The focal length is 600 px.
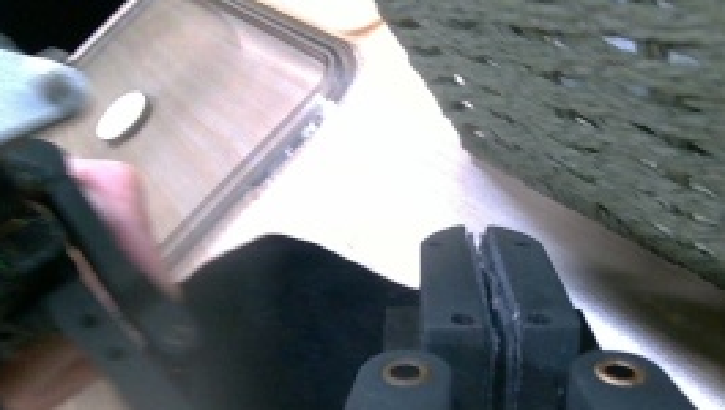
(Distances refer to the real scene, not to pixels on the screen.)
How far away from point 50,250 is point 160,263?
0.03m

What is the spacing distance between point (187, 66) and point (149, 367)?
26.5 cm

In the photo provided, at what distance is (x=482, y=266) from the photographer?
0.10 meters

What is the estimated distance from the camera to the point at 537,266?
8.8 cm

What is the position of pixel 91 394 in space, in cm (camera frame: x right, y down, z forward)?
(-10.5, 7.5, 24.0)

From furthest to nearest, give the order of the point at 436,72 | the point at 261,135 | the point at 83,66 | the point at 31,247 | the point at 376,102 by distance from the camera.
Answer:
the point at 83,66 → the point at 261,135 → the point at 376,102 → the point at 436,72 → the point at 31,247

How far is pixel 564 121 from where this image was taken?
13.2cm

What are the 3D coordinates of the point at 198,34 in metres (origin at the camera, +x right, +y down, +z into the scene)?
(-0.102, -0.108, 0.394)

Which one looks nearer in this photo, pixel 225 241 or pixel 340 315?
pixel 340 315

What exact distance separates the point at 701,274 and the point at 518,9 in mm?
77

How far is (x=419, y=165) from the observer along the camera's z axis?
213 mm

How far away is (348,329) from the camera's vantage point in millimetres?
184

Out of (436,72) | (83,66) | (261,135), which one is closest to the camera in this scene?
(436,72)

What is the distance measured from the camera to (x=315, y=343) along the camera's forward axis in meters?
0.19

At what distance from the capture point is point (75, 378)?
0.18 meters

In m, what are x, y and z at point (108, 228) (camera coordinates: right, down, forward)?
(-0.062, 0.006, 0.154)

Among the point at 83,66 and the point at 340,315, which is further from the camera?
the point at 83,66

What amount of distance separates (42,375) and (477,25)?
5.80 inches

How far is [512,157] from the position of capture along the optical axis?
174 millimetres

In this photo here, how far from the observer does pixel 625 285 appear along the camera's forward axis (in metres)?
0.14

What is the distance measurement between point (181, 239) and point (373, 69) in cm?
11.2

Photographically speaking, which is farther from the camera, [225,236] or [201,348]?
[225,236]

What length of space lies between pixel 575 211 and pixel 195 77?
260 millimetres
